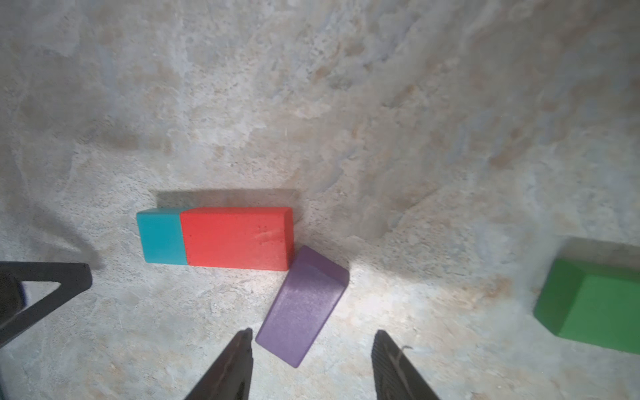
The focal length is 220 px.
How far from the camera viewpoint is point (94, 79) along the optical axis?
5.47 inches

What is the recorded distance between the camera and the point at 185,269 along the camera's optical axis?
15.4 cm

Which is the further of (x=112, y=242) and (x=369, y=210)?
(x=112, y=242)

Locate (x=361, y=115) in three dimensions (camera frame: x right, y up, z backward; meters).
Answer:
(0.025, 0.043, -0.110)

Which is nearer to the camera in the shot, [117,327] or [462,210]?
[462,210]

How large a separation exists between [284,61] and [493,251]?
13.6 centimetres

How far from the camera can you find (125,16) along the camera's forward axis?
0.413 feet

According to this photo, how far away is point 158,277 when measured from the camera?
0.528 feet

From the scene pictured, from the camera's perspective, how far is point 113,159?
0.15 metres

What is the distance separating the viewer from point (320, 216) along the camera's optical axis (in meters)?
0.12

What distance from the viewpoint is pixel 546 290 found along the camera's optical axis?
10.5cm

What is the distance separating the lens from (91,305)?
0.602 feet

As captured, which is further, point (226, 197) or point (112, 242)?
point (112, 242)

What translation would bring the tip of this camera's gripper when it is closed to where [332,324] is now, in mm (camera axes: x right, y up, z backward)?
(13, -15, -42)

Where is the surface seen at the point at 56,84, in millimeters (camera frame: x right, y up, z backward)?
(-166, 76, -146)

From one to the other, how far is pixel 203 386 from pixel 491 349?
140mm

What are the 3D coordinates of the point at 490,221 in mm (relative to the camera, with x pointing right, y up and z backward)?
(86, -5, -107)

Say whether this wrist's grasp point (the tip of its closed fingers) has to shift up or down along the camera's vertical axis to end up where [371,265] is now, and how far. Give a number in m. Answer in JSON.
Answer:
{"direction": "up", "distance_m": 0.022}

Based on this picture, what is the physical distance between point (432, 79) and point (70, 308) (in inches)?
12.00

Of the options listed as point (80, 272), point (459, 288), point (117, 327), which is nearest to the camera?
point (459, 288)

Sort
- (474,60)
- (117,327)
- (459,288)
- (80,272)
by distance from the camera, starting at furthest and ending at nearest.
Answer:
(117,327)
(80,272)
(459,288)
(474,60)

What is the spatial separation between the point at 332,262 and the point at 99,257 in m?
0.18

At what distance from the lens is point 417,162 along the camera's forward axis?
0.358ft

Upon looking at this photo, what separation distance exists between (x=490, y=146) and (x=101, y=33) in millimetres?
217

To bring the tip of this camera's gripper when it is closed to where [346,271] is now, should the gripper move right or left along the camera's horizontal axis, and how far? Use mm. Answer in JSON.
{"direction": "right", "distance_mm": 19}

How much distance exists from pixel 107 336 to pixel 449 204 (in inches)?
10.65

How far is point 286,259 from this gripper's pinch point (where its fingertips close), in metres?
0.04
